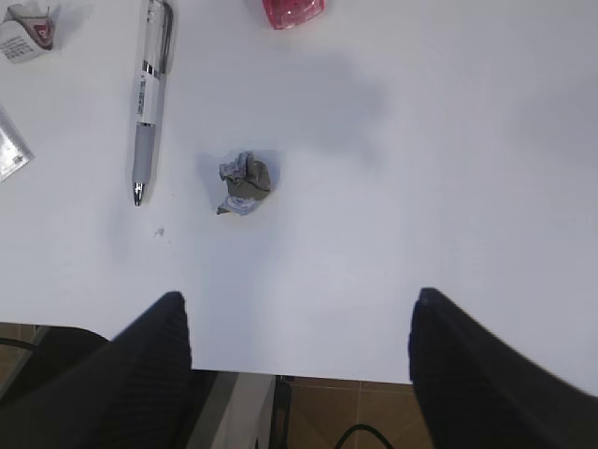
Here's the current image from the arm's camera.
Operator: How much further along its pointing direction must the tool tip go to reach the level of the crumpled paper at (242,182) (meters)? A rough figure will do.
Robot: 0.17
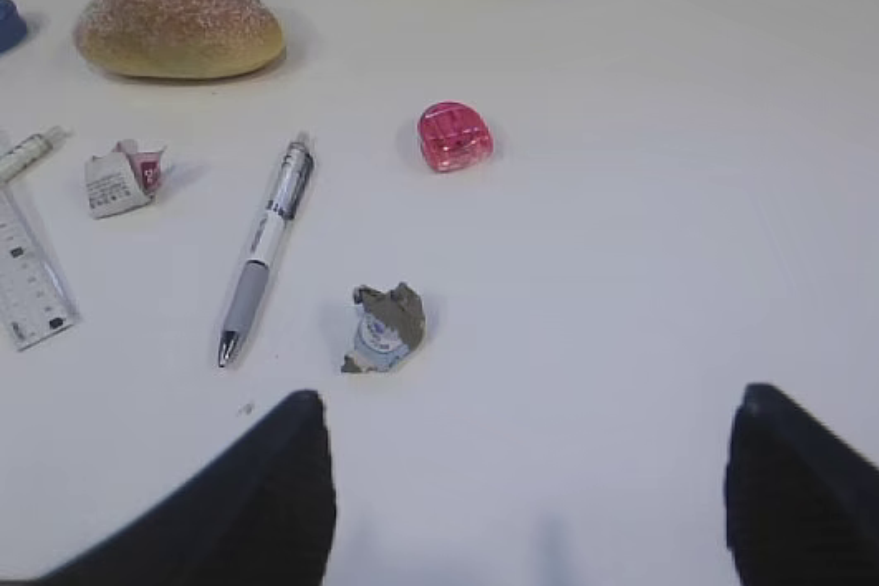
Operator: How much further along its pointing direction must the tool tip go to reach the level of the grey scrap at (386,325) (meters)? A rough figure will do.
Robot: 0.22
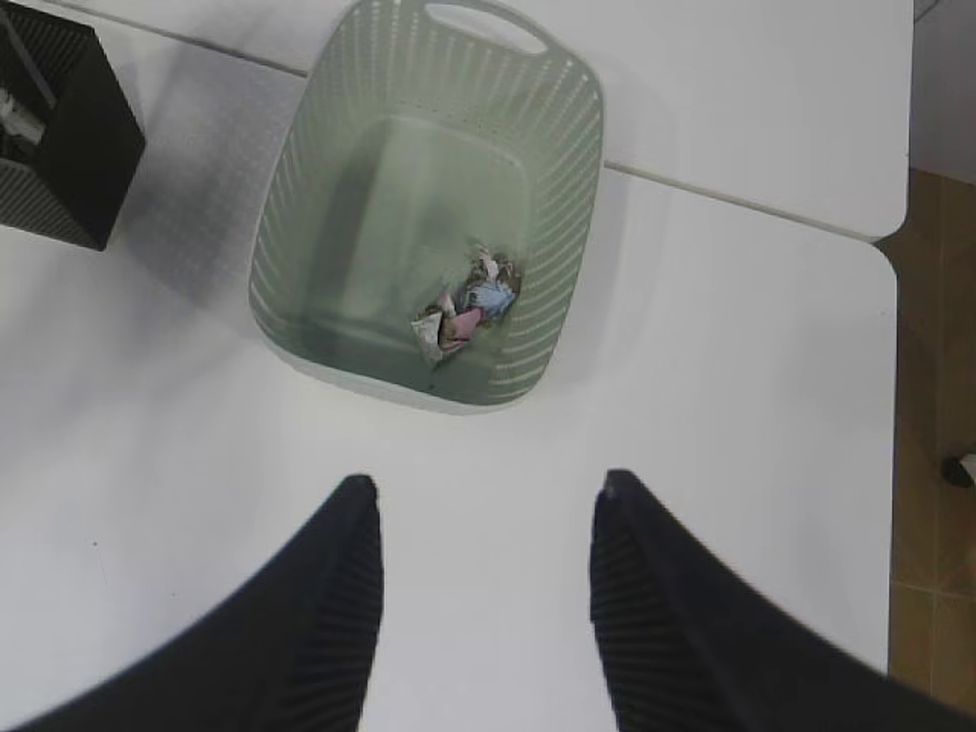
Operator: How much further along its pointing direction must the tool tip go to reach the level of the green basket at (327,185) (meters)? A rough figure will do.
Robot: 0.35
